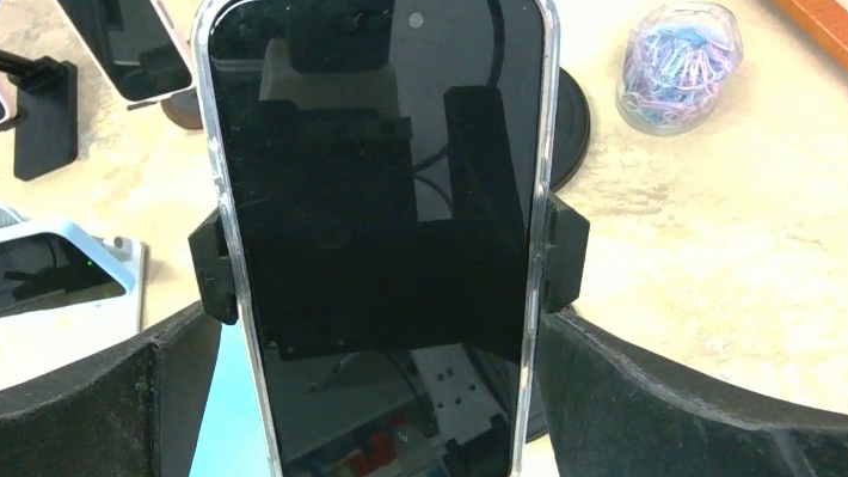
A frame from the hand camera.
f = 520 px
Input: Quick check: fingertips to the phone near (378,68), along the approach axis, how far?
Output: About 0.014m.
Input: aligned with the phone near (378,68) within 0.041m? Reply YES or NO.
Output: NO.
